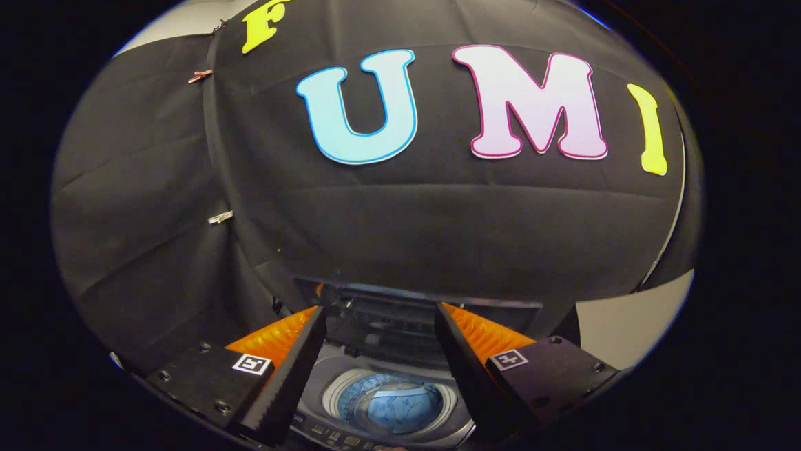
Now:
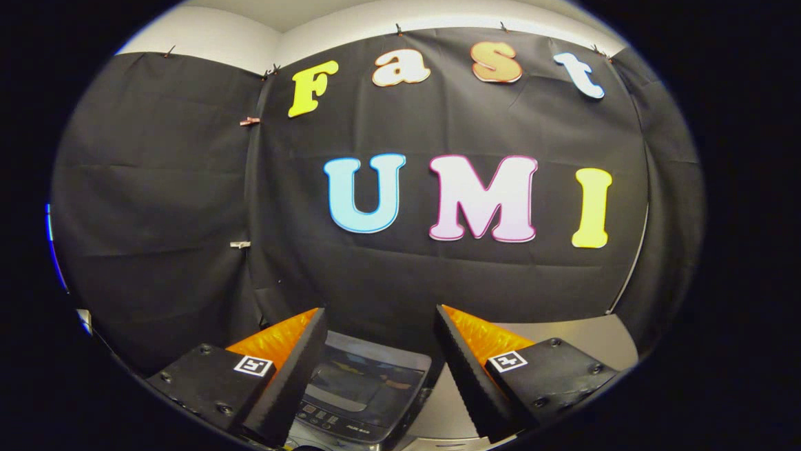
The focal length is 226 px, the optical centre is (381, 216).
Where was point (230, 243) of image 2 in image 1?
[208, 220]
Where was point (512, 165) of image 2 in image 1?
[563, 63]
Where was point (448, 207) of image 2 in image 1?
[492, 111]
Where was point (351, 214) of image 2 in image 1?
[348, 140]
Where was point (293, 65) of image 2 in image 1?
[242, 11]
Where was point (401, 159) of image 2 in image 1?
[406, 54]
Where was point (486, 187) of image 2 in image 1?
[540, 84]
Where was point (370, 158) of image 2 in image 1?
[360, 61]
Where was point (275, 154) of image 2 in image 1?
[234, 96]
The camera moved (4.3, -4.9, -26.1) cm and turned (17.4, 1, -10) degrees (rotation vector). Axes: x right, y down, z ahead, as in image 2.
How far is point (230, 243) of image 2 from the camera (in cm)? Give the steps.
In image 1: (208, 220)
Lens distortion: too large to triangulate
Depth by eye ≈ 91.7 cm
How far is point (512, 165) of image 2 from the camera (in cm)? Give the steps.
In image 1: (563, 63)
Lens distortion: too large to triangulate
Depth by eye ≈ 60.8 cm
